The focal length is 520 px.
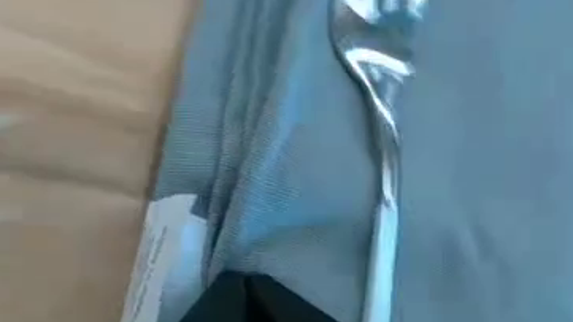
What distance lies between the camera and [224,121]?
0.118m

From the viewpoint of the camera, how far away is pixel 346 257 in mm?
125

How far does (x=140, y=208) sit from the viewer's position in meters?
0.120

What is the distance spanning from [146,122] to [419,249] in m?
0.077

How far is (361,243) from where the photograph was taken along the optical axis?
127 mm

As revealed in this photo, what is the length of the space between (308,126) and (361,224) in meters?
0.027

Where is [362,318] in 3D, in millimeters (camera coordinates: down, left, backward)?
(38, -18, -124)

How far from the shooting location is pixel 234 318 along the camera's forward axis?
0.078m

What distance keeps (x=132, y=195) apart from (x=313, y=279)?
0.156 feet

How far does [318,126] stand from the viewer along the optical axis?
125mm

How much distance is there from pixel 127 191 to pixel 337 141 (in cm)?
5.2

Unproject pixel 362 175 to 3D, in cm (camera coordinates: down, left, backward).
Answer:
(0.4, -1.8, -12.9)

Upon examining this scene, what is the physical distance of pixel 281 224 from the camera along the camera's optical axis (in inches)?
4.61

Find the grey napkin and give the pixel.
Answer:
[454,159]

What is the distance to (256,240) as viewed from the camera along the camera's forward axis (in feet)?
0.372
